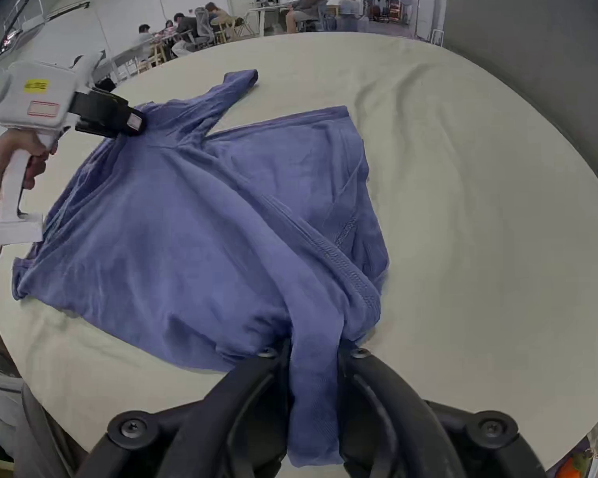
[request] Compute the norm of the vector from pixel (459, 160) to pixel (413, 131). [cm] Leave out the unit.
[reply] 6.4
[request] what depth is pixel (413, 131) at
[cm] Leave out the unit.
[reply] 22.2
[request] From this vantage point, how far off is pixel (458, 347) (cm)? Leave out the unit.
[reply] 11.2
